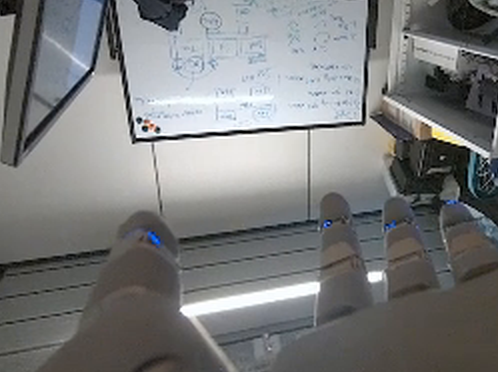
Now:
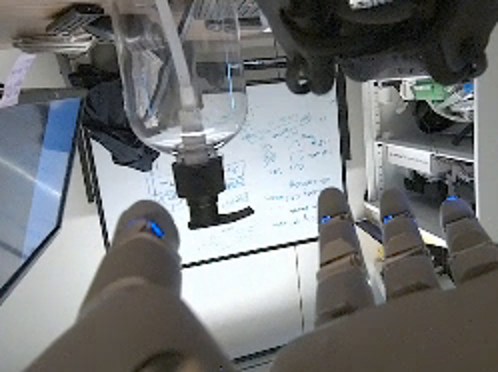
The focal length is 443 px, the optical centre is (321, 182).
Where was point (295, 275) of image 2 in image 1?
[306, 157]
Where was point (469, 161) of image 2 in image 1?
[497, 60]
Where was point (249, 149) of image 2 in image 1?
[273, 23]
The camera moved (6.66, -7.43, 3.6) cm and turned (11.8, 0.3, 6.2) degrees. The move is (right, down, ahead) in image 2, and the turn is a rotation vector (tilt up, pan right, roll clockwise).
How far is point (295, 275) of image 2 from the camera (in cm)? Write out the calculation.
In image 1: (306, 157)
Lens distortion: small, but non-square pixels can throw off triangulation
Estimated depth ≈ 262.4 cm
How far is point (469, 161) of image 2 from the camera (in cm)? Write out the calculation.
In image 1: (497, 60)
Lens distortion: small, but non-square pixels can throw off triangulation
Estimated depth ≈ 180.6 cm
